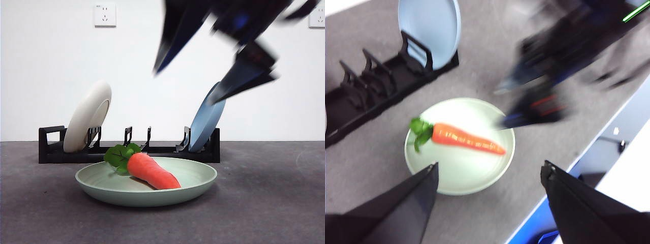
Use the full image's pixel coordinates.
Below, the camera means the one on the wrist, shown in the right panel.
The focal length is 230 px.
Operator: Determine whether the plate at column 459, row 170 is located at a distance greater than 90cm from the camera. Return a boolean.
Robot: False
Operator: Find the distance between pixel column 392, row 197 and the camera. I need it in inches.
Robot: 3.5in
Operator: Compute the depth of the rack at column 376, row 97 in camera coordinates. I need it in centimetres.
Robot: 48.4cm
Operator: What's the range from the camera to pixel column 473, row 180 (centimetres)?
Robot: 40.4cm
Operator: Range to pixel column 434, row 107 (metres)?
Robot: 0.465m
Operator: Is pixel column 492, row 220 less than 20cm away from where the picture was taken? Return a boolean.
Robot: False
